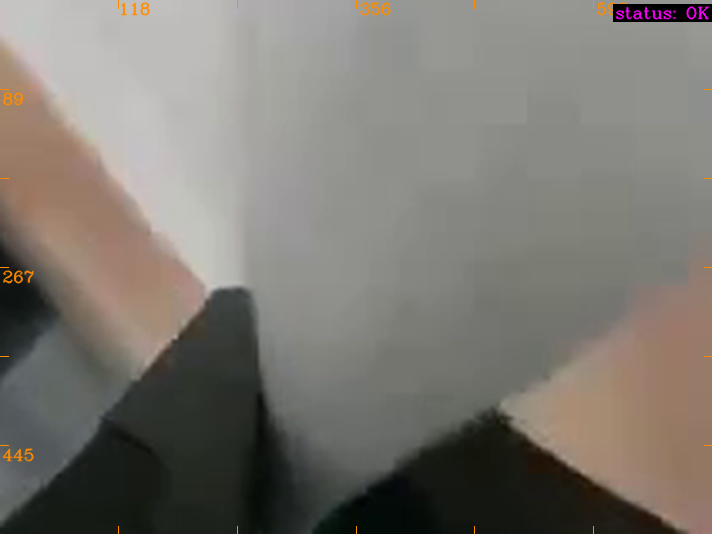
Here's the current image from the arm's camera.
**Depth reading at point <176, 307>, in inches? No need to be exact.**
~14 in

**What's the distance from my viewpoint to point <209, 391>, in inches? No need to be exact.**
~3 in

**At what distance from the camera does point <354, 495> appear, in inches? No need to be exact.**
~3 in

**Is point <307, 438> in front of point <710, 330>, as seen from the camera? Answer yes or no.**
yes

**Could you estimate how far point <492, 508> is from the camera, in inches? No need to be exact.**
~3 in

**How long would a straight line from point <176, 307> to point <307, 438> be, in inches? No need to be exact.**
~11 in

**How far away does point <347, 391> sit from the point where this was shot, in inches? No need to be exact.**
~3 in

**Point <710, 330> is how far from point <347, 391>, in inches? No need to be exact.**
~8 in

